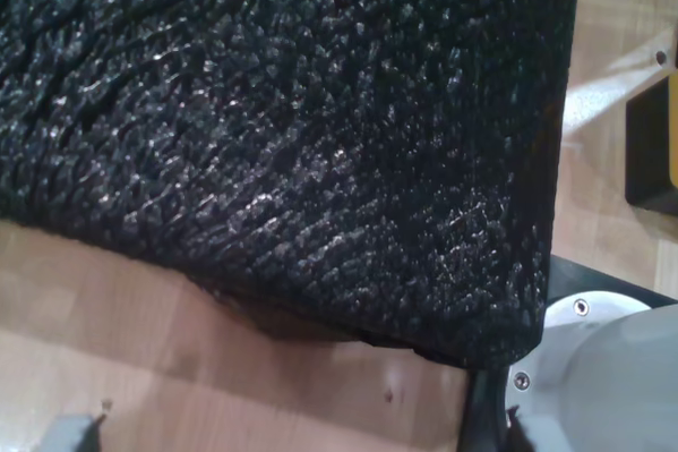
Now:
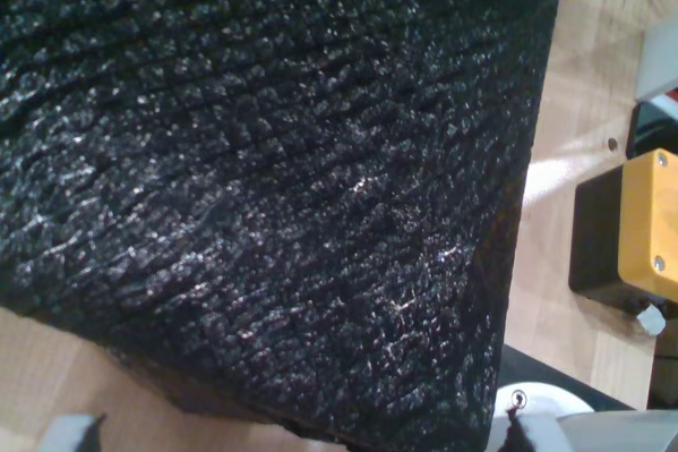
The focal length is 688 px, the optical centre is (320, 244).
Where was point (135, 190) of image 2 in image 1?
[210, 146]
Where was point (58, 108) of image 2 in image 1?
[140, 84]
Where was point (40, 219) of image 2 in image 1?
[137, 177]
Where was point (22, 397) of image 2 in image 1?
[138, 336]
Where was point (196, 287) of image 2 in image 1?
[269, 221]
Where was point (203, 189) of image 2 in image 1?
[266, 139]
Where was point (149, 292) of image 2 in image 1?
[231, 230]
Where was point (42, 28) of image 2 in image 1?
[119, 18]
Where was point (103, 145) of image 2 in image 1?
[180, 111]
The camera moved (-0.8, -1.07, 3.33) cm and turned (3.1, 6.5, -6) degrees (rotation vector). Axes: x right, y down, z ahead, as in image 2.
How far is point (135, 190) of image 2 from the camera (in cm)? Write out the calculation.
In image 1: (210, 146)
Lens distortion: small
With the camera's turn undone = (210, 146) rotated by (-3.1, -6.5, 6) degrees = (138, 167)
Disparity in y = 167 - 190 = -23 px
Pixels from centre = 167 - 244 = -77 px
Depth = (focal length × move down - pixels from centre × move ahead) / disparity = (688 × (-1.07) - (-77) × 3.33) / (-23) = (-736.16 - (-256.41)) / (-23) = -479.75 / (-23) = 20.9 cm
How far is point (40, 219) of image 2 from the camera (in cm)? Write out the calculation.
In image 1: (137, 177)
Lens distortion: small
With the camera's turn undone = (137, 177) rotated by (-3.1, -6.5, 6) degrees = (58, 189)
Disparity in y = 189 - 219 = -30 px
Pixels from centre = 189 - 244 = -55 px
Depth = (focal length × move down - pixels from centre × move ahead) / disparity = (688 × (-1.07) - (-55) × 3.33) / (-30) = (-736.16 - (-183.15)) / (-30) = -553.01 / (-30) = 18.4 cm
